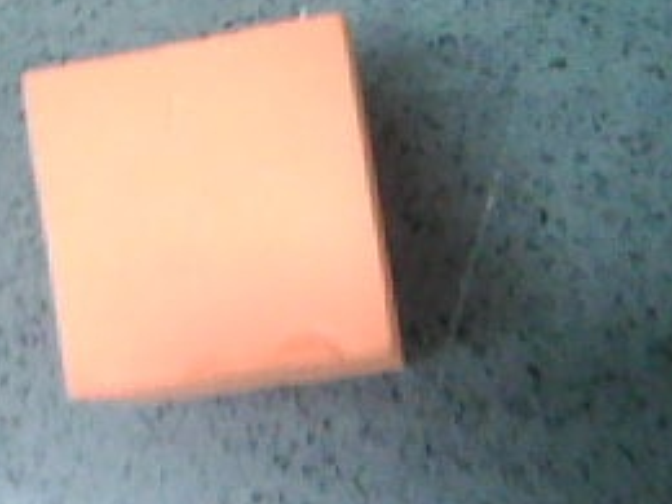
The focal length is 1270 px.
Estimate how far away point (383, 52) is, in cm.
28.1
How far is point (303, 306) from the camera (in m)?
0.221
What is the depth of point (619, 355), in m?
0.268
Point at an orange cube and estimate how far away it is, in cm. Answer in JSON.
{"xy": [208, 182], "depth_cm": 22.5}
